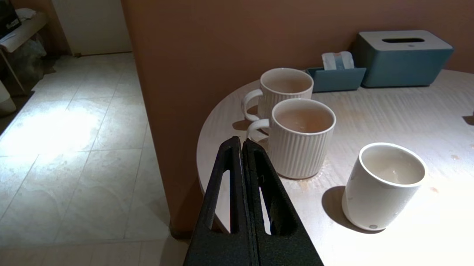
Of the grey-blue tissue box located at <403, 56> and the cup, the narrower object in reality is the cup.
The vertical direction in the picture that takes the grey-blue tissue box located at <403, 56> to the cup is down.
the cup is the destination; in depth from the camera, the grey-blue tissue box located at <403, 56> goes closer
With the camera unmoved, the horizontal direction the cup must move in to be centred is left.
